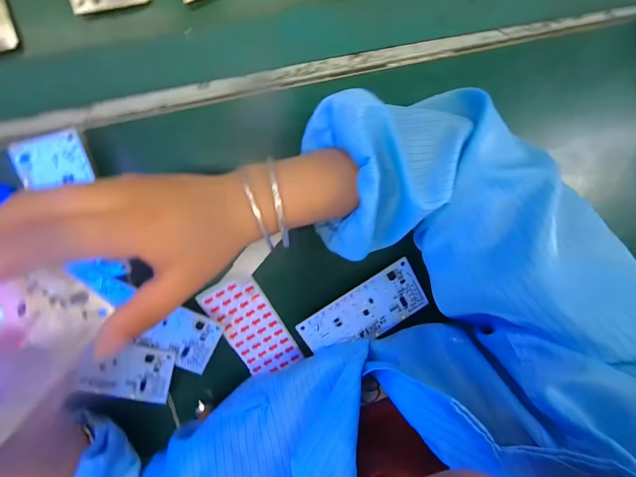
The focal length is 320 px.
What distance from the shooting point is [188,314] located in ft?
0.88

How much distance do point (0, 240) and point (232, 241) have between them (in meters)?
0.10

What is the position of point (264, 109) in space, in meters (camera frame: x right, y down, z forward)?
(-0.046, -0.110, 0.270)

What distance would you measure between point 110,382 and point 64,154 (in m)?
0.19

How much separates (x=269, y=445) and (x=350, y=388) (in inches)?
2.85

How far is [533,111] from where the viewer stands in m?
0.31

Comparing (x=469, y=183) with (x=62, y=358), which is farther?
(x=469, y=183)

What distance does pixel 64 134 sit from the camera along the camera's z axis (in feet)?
0.77

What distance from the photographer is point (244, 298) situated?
29.1cm

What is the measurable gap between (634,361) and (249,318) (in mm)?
260

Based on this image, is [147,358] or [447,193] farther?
[147,358]

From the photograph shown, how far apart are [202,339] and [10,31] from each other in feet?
0.93

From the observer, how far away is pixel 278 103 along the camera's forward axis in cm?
27.2

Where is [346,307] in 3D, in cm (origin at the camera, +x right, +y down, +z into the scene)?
(2.5, 6.1, 28.0)

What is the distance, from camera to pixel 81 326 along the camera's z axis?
150 mm

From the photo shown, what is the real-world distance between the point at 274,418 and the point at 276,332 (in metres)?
0.08

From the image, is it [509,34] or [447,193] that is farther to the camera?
[509,34]

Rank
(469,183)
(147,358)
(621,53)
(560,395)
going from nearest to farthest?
(560,395), (469,183), (147,358), (621,53)

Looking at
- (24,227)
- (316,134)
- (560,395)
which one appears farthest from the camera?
(316,134)

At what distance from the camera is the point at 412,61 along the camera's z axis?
0.904 ft

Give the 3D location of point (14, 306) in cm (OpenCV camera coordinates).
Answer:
(-13.9, 3.1, 14.5)

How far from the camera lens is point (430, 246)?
0.768ft

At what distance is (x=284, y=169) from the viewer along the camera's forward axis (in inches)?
7.92
